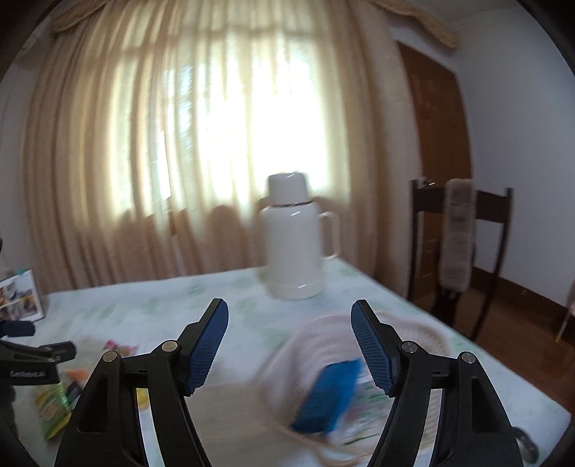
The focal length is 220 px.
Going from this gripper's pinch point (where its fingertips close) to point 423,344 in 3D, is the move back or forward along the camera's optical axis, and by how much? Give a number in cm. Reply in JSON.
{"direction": "forward", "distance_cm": 6.2}

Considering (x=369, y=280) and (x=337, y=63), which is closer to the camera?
(x=369, y=280)

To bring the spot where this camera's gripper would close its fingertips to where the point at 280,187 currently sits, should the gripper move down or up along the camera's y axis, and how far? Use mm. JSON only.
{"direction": "up", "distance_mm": 139}

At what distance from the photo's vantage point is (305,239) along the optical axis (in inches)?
16.17

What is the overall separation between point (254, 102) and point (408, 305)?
3.097 feet

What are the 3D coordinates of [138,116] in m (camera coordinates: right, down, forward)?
(-0.643, -0.544, 0.670)

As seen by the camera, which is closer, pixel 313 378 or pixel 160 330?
pixel 313 378

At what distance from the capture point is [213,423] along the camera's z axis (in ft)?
0.547

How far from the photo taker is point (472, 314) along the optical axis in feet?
3.977

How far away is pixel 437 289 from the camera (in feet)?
2.209

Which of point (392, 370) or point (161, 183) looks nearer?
point (392, 370)

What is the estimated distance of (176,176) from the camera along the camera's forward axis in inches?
32.22

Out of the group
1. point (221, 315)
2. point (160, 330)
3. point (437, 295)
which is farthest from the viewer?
point (437, 295)

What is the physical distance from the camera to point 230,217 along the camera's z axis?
0.962 meters

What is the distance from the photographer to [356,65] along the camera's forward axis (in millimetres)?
881

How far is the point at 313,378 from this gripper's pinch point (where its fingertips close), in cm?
14.2

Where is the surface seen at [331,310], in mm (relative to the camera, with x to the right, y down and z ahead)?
(77, 121, 381)

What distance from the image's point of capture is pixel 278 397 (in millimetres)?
203

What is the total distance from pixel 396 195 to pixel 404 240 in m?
0.248

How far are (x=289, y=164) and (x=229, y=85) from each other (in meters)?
0.469

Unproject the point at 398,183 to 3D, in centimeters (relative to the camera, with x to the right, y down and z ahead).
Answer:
(58.3, -31.6, 103.7)

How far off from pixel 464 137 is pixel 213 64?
206.6 cm

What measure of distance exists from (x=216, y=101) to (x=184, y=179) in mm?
380

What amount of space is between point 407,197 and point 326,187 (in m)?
0.437

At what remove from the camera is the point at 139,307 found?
40.8cm

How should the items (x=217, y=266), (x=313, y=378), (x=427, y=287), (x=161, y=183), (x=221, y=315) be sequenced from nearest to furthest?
(x=221, y=315) < (x=313, y=378) < (x=161, y=183) < (x=217, y=266) < (x=427, y=287)

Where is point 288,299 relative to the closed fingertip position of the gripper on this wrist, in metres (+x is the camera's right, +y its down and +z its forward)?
(-0.002, 0.076, 0.300)
